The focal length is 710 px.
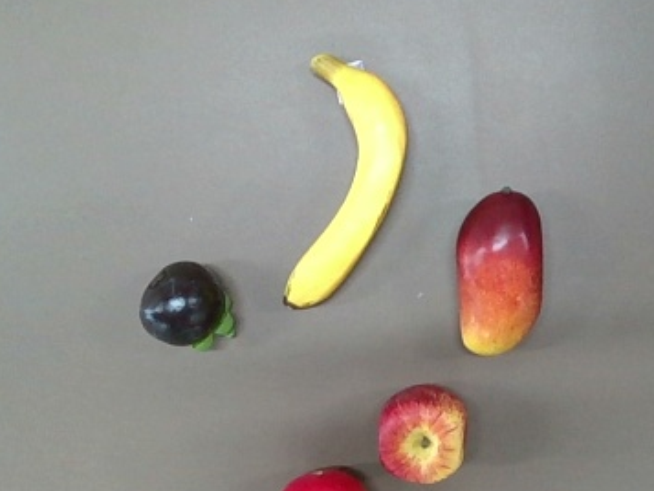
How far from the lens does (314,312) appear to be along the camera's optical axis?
567mm

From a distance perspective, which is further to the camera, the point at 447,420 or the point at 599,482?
the point at 599,482

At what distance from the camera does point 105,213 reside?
58.3 centimetres

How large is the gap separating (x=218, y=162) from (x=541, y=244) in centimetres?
25.5

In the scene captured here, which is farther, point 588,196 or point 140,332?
point 140,332

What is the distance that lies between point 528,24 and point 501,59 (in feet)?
0.11

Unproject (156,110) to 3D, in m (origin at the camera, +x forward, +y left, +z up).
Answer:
(0.570, 0.130, 0.104)

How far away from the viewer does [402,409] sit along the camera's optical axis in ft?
1.67

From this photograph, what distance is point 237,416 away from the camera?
0.58 m

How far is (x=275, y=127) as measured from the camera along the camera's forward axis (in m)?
0.56

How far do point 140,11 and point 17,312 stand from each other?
0.847 ft

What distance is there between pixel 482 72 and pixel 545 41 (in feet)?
0.17

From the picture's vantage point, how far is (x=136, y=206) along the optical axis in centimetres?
57.9

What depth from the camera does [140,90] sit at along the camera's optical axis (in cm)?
57.1

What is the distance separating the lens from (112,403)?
0.60 m

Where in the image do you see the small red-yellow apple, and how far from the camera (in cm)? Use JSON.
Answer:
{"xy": [422, 433], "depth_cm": 50.3}

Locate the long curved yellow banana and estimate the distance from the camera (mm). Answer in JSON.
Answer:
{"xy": [359, 185], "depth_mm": 527}

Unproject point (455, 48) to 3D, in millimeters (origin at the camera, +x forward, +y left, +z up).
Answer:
(535, -98, 150)

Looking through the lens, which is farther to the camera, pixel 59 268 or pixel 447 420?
pixel 59 268
